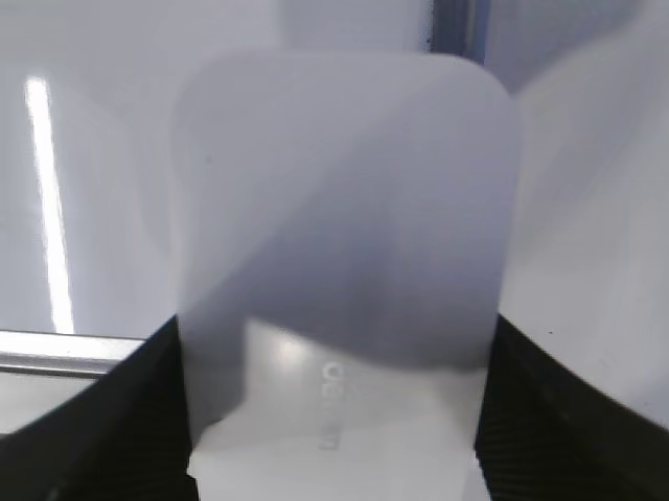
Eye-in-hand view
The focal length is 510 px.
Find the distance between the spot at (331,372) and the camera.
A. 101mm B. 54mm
A.
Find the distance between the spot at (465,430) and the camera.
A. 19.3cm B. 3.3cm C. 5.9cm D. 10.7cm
D.
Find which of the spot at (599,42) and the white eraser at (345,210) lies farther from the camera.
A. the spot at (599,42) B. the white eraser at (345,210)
A.
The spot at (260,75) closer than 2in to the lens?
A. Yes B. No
B.
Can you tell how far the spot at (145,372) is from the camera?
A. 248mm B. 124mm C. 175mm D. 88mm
D.
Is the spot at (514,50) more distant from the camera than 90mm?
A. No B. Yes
B.
